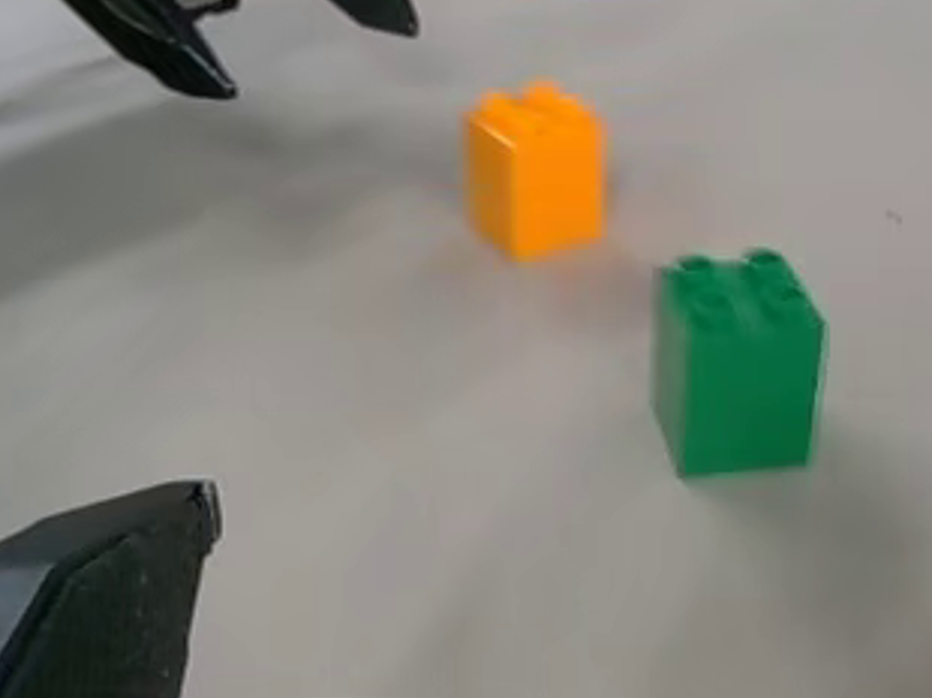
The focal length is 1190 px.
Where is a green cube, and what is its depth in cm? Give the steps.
Pixel: (741, 326)
Edges: (738, 263), (738, 470)
Size in pixels = 470 − 263 = 207 px
Physical size ≈ 4.7 cm
Distance = focal length × physical size / size in pixels = 1190 × 4.7 / 207 = 27.0 cm
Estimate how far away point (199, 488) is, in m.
0.104
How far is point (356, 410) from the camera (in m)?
0.296
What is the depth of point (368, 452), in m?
0.282
